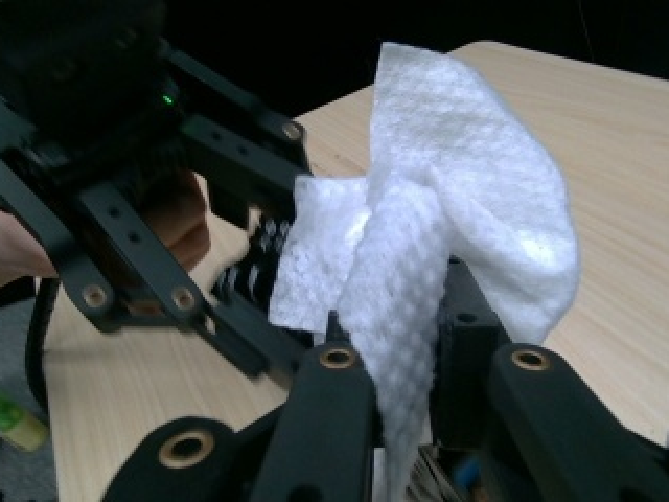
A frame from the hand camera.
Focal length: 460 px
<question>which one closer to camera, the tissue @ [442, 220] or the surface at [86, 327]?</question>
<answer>The tissue @ [442, 220]</answer>
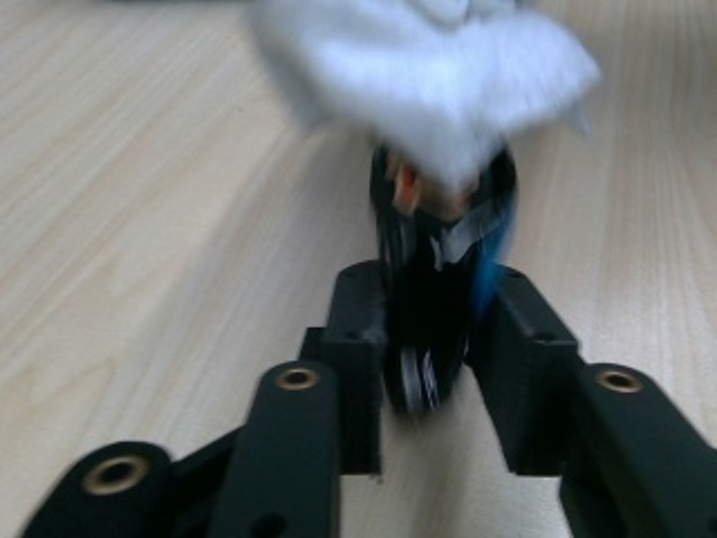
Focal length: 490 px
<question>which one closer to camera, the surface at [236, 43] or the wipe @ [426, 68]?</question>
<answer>The wipe @ [426, 68]</answer>
